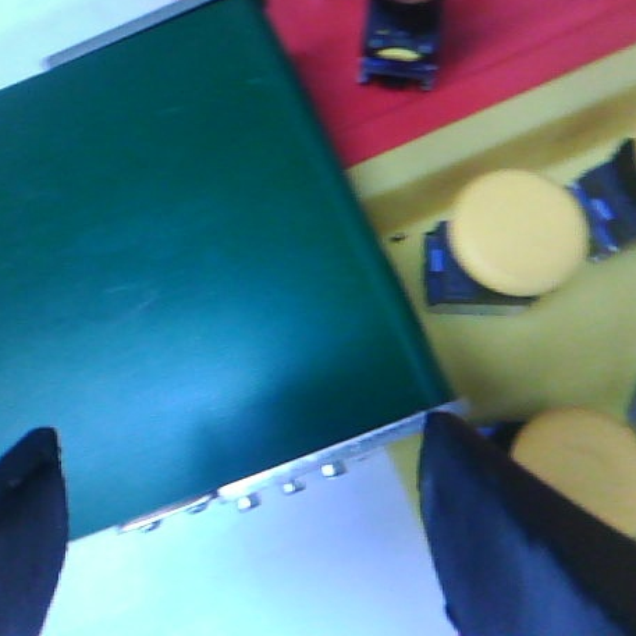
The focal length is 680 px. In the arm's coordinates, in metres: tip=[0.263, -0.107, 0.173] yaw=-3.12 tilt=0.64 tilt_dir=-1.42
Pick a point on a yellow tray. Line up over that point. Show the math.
Yellow tray: at (578, 350)
Going straight down, the gripper lands at: (281, 475)
Error right in the image ~ 0.114 m
Error up in the image ~ 0.047 m
Image right, in the arm's axes = (cos(yaw), sin(yaw)) = (cos(-3.12), sin(-3.12)) = (-1.000, -0.022)
Image up, in the arm's axes = (-sin(yaw), cos(yaw)) = (0.022, -1.000)
Move = error right * image right + error up * image up = 0.114 * (-1.000, -0.022) + 0.047 * (0.022, -1.000) = (-0.113, -0.050) m
Goal = tip + move = (0.263, -0.107) + (-0.113, -0.050) = (0.150, -0.157) m
Distance to move = sqrt((-0.113)**2 + (-0.050)**2) = 0.124 m
Lined up before moving (within 0.02 m)? 0.124 >= 0.02, so no
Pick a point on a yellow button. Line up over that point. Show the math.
Yellow button: at (519, 231)
Going straight down, the gripper lands at: (281, 475)
Error right in the image ~ 0.072 m
Error up in the image ~ 0.068 m
Image right, in the arm's axes = (cos(yaw), sin(yaw)) = (cos(-3.12), sin(-3.12)) = (-1.000, -0.022)
Image up, in the arm's axes = (-sin(yaw), cos(yaw)) = (0.022, -1.000)
Move = error right * image right + error up * image up = 0.072 * (-1.000, -0.022) + 0.068 * (0.022, -1.000) = (-0.071, -0.070) m
Goal = tip + move = (0.263, -0.107) + (-0.071, -0.070) = (0.192, -0.177) m
Distance to move = sqrt((-0.071)**2 + (-0.070)**2) = 0.100 m
Lined up before moving (within 0.02 m)? 0.100 >= 0.02, so no
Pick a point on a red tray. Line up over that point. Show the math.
Red tray: at (522, 27)
Going straight down, the gripper lands at: (281, 475)
Error right in the image ~ 0.106 m
Error up in the image ~ 0.183 m
Image right, in the arm's axes = (cos(yaw), sin(yaw)) = (cos(-3.12), sin(-3.12)) = (-1.000, -0.022)
Image up, in the arm's axes = (-sin(yaw), cos(yaw)) = (0.022, -1.000)
Move = error right * image right + error up * image up = 0.106 * (-1.000, -0.022) + 0.183 * (0.022, -1.000) = (-0.102, -0.185) m
Goal = tip + move = (0.263, -0.107) + (-0.102, -0.185) = (0.161, -0.292) m
Distance to move = sqrt((-0.102)**2 + (-0.185)**2) = 0.211 m
Lined up before moving (within 0.02 m)? 0.211 >= 0.02, so no
